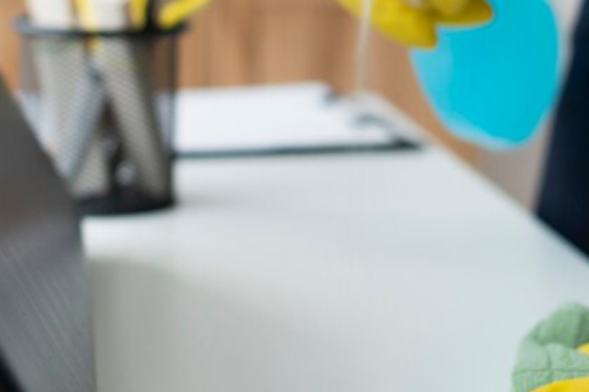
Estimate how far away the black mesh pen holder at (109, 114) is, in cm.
98.6
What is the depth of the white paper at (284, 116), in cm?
135.4
